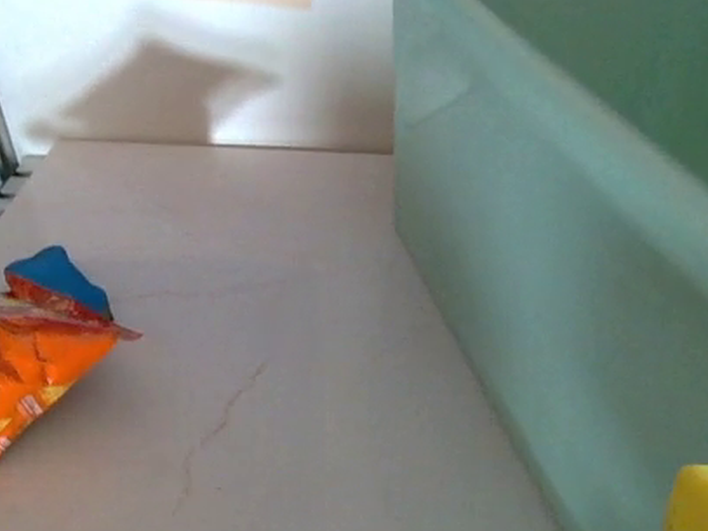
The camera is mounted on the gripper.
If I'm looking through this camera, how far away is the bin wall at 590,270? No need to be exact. Looks like 227 millimeters.
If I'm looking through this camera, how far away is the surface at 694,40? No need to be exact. Looks like 440 millimeters.
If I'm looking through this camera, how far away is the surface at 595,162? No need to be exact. Looks like 188 millimeters.
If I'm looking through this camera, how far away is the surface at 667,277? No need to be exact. Looks like 187 millimeters.
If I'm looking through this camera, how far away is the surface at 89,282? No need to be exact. Looks like 385 millimeters.
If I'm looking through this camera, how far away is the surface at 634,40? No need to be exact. Looks like 443 millimeters.
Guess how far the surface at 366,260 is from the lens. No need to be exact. That's 438 millimeters.
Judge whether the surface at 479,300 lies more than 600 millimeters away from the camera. no
